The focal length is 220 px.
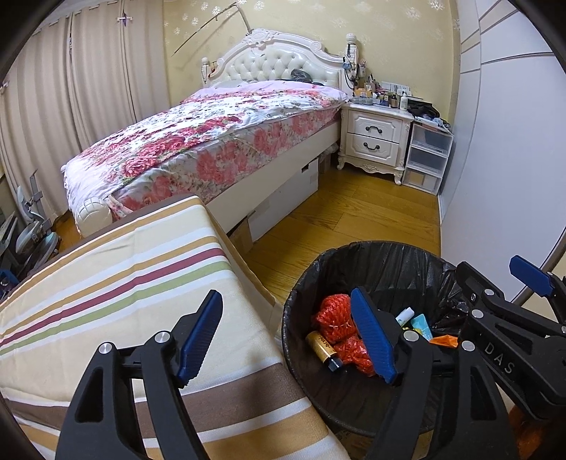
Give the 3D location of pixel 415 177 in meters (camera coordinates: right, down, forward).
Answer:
(0.995, -0.464, 1.417)

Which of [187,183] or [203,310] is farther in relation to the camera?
[187,183]

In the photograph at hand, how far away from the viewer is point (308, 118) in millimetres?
1033

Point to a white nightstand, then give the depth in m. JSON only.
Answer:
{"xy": [375, 138], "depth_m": 1.359}

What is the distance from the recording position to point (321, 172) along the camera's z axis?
160.6 cm

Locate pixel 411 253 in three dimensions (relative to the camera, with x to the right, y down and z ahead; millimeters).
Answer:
(190, 23, 289)

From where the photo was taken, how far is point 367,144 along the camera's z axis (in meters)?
1.420

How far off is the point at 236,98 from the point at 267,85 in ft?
1.018

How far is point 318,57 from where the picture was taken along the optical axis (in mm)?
1413

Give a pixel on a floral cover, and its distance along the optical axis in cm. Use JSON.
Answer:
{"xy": [212, 142], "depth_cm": 61.0}

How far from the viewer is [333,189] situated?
145.5cm

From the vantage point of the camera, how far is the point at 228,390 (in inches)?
4.40

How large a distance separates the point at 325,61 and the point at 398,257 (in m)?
1.938

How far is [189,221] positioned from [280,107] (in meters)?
0.857

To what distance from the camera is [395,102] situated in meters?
1.299

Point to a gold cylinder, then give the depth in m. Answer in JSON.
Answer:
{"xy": [322, 349], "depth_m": 0.261}

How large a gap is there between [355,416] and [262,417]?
119mm

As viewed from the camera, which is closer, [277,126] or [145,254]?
[145,254]

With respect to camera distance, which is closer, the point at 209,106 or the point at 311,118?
the point at 311,118

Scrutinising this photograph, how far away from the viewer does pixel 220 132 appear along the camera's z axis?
0.638 meters
